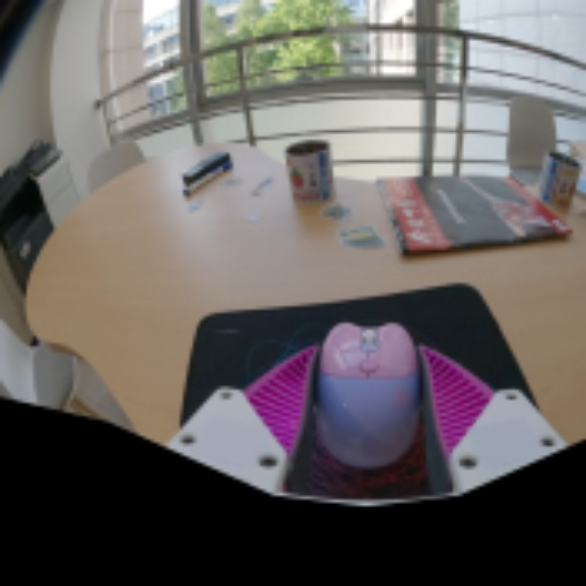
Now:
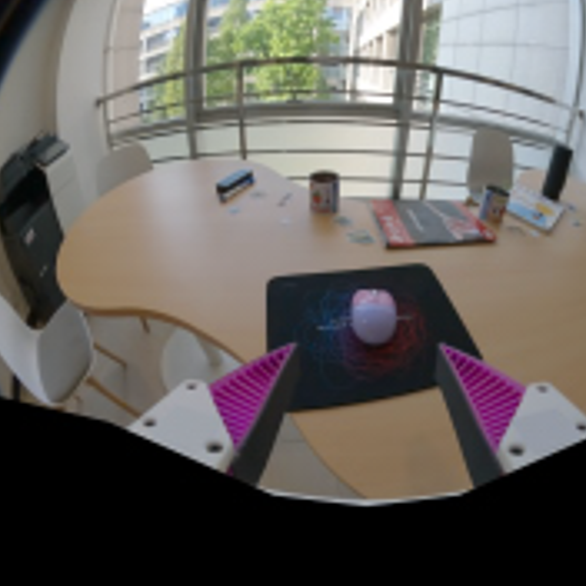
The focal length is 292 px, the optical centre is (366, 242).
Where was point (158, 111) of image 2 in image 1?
[158, 105]
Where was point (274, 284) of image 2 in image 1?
[206, 329]
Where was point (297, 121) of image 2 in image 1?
[309, 100]
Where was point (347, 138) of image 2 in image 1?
[367, 115]
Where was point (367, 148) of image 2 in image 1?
[391, 125]
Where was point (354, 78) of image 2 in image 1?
[368, 47]
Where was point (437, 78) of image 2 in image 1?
[462, 44]
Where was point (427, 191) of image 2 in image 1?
[462, 170]
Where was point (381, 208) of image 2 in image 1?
[399, 189]
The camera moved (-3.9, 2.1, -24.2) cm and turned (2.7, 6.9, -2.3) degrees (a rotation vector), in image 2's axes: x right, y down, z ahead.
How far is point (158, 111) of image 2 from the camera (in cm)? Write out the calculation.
Same point in image 1: (158, 105)
Lens distortion: too large to triangulate
Estimated depth ~ 160.4 cm
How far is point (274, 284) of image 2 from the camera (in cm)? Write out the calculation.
Same point in image 1: (206, 329)
Lens distortion: too large to triangulate
Estimated depth ~ 48.0 cm
